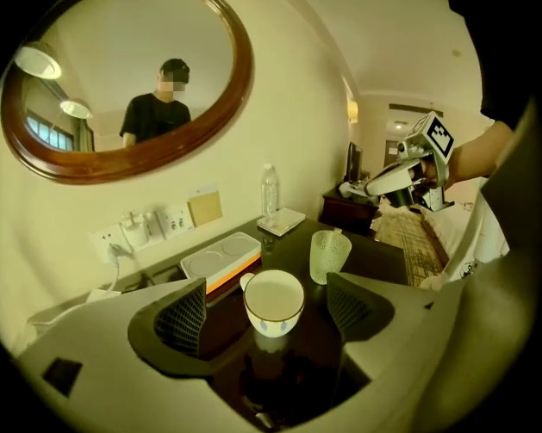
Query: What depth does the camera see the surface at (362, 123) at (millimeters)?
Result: The surface at (362, 123) sits about 2476 millimeters away.
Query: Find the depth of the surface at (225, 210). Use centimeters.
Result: I'd estimate 44.3 centimeters.
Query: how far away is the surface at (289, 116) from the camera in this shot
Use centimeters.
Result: It's roughly 56.4 centimeters from the lens.
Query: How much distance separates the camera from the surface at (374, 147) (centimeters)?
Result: Around 260.9 centimeters.
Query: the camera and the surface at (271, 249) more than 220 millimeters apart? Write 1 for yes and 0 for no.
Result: 1
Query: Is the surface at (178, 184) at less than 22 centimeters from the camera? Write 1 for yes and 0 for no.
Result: 0
